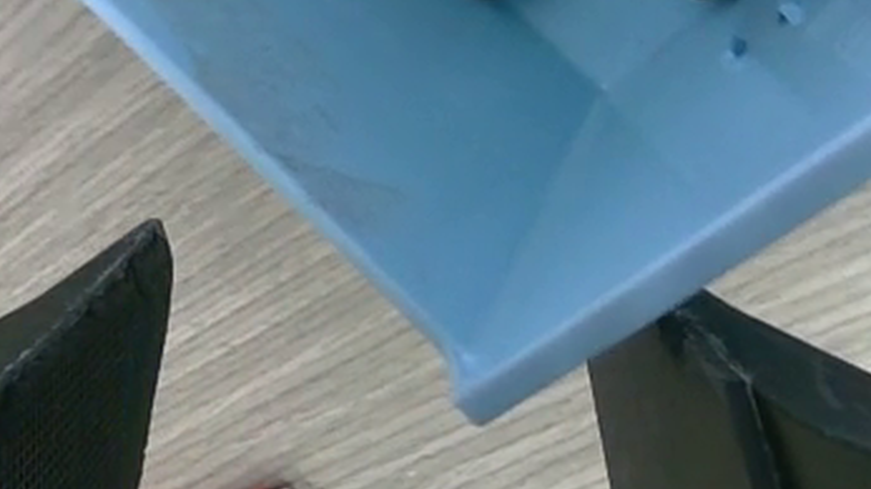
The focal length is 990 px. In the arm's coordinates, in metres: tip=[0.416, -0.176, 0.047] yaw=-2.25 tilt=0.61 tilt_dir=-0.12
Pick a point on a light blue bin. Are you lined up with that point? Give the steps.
Light blue bin: pixel (540, 161)
Going straight down, the gripper lands at: (443, 169)
Gap right in the picture: about 0.025 m
Gap up in the picture: about 0.020 m
Picture right, in the arm's axes = (cos(yaw), sin(yaw)) = (cos(-2.25), sin(-2.25)) = (-0.628, -0.778)
Picture up, in the arm's axes = (-sin(yaw), cos(yaw)) = (0.778, -0.628)
Move = gap right * picture right + gap up * picture up = 0.025 * (-0.628, -0.778) + 0.020 * (0.778, -0.628) = (0.000, -0.032) m
New position = tip + move = (0.416, -0.176) + (0.000, -0.032) = (0.416, -0.208) m
Length of the move = sqrt(0.000^2 + (-0.032)^2) = 0.032 m
Lined up (within 0.02 m)? 0.032 >= 0.02, so no
